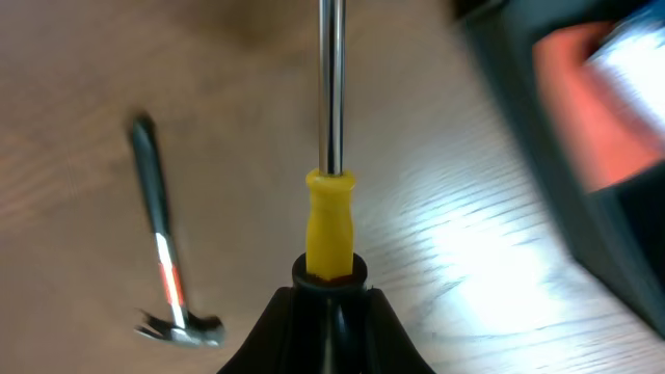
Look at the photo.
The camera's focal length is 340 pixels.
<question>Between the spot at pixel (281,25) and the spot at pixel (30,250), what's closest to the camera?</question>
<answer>Looks like the spot at pixel (281,25).</answer>
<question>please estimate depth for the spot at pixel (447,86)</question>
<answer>Roughly 20.7 cm.</answer>
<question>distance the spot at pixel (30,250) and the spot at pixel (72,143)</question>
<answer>Approximately 10.7 cm.</answer>
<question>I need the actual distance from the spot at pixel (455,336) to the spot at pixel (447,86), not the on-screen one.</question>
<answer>Around 19.1 cm.</answer>
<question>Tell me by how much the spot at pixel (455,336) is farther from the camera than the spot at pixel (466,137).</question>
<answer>5.1 cm, approximately.</answer>
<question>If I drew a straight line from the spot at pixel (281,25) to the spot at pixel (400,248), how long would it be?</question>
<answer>I'd say 16.8 cm.</answer>
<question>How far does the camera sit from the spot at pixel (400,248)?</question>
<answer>24.5 cm, roughly.</answer>
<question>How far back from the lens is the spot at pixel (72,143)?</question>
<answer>Roughly 23.8 cm from the viewpoint.</answer>
